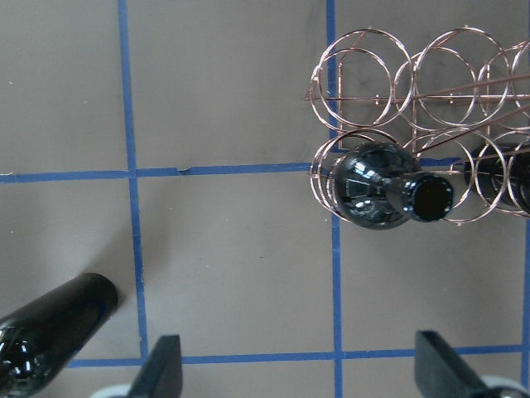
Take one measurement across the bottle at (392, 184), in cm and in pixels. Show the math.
True size ≈ 6.7 cm
Edges: (385, 142), (399, 224)
Apparent size = √((399 − 385)² + (224 − 142)²) = 83 px
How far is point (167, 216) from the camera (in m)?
0.468
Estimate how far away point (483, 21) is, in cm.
44.2
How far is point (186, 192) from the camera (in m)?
0.465
